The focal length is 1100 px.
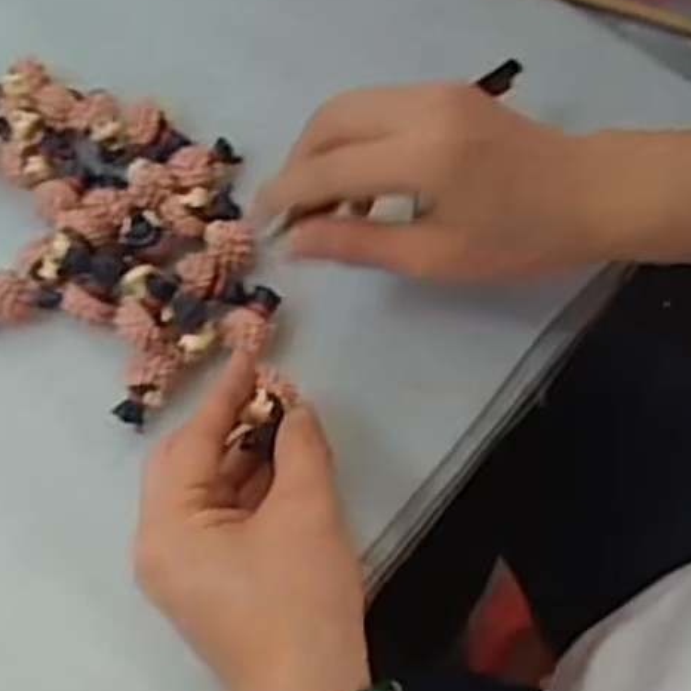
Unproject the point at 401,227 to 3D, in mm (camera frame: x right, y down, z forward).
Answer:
(20, -43, 392)

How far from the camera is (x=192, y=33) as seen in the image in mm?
506

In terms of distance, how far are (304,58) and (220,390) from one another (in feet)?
0.67

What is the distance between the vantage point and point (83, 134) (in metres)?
0.46

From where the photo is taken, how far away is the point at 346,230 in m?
0.39

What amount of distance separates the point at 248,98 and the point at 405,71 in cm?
7.7

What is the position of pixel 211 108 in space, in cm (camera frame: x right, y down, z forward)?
(-6.4, -11.3, 52.0)

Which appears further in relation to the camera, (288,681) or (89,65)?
(89,65)

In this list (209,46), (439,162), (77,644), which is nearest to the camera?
(439,162)

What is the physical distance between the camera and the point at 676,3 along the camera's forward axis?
1.693ft

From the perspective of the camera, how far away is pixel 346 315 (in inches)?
17.79

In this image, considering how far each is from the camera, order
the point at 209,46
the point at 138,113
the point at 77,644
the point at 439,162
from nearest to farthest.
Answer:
the point at 439,162, the point at 77,644, the point at 138,113, the point at 209,46

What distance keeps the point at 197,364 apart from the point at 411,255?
0.10 meters

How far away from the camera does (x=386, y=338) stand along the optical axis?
1.495ft

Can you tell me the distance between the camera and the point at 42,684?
1.322 feet

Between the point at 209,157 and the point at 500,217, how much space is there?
0.14m

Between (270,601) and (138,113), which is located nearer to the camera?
(270,601)

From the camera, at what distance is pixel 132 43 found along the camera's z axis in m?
0.50

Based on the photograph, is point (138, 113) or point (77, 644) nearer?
point (77, 644)

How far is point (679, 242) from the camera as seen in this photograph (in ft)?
1.32

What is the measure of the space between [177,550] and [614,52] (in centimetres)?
31.8

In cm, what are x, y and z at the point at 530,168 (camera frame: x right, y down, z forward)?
(6.5, -6.2, 37.9)

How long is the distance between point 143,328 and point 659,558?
478 millimetres
